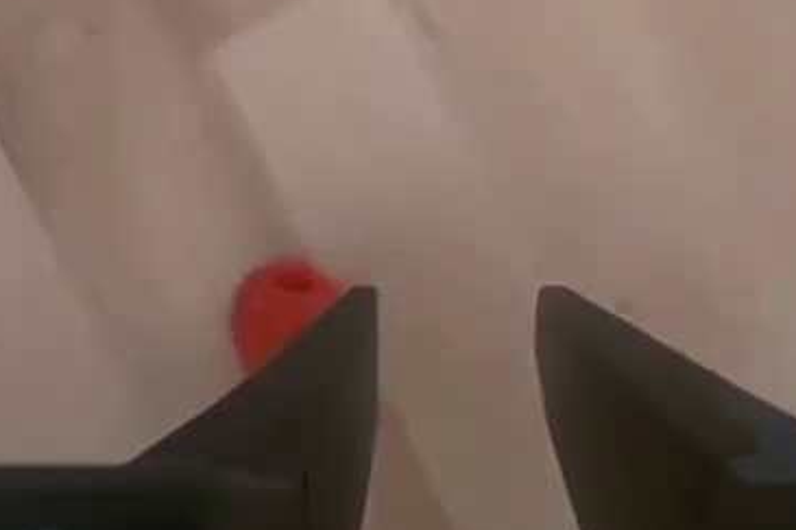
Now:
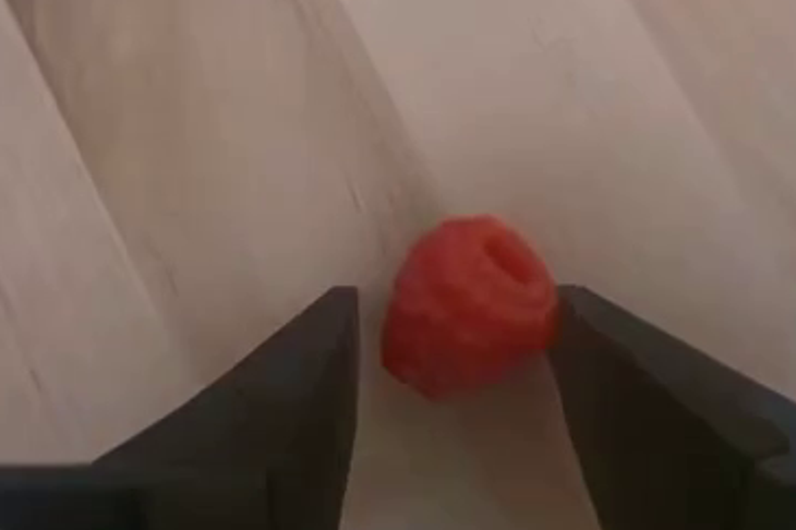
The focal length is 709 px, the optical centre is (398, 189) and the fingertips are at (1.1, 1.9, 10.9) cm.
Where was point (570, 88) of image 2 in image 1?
[399, 163]
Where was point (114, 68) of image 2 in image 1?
[60, 140]
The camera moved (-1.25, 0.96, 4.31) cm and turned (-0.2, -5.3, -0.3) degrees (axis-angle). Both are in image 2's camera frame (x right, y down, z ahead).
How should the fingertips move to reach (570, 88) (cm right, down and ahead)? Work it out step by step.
In image 1: (399, 163)
Lens distortion: small
Corrected for the turn = (399, 163) rotated by (0.2, 5.3, 0.3) degrees = (465, 161)
Disparity in x = 465 - 570 = -105 px
Pixels from centre = 465 - 398 = 67 px
Depth = (focal length · move right - pixels from centre · move ahead) / disparity = (709 · (-1.25) - 67 · 4.31) / (-105) = (-886.25 - 288.77) / (-105) = -1175.02 / (-105) = 11.2 cm
Right of the camera = (x - centre x) · depth / focal length = (570 - 398) · 11.2 / 709 = 2.7 cm
Down from the camera = (y - centre y) · depth / focal length = (88 - 189) · 11.2 / 709 = -1.6 cm
Offset = (right, down, depth) - fingertips = (2.7, -1.6, 11.2) - (1.1, 1.9, 10.9) = (1.6, -3.5, 0.3) cm
Is that point where the fingertips would close? no
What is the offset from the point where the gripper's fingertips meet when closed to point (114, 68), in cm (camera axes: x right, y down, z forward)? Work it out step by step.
In image 1: (60, 140)
Lens distortion: small
Corrected for the turn = (60, 140) rotated by (0.2, 5.3, 0.3) degrees = (137, 138)
Disparity in y = 138 - 68 = 70 px
Pixels from centre = 138 - 189 = -51 px
Depth = (focal length · move down - pixels from centre · move ahead) / disparity = (709 · 0.96 - (-51) · 4.31) / 70 = (680.64 - (-219.81)) / 70 = 900.45 / 70 = 12.9 cm
Right of the camera = (x - centre x) · depth / focal length = (114 - 398) · 12.9 / 709 = -5.2 cm
Down from the camera = (y - centre y) · depth / focal length = (68 - 189) · 12.9 / 709 = -2.2 cm
Offset = (right, down, depth) - fingertips = (-5.2, -2.2, 12.9) - (1.1, 1.9, 10.9) = (-6.3, -4.1, 2.0) cm
Is that point where the fingertips would close? no
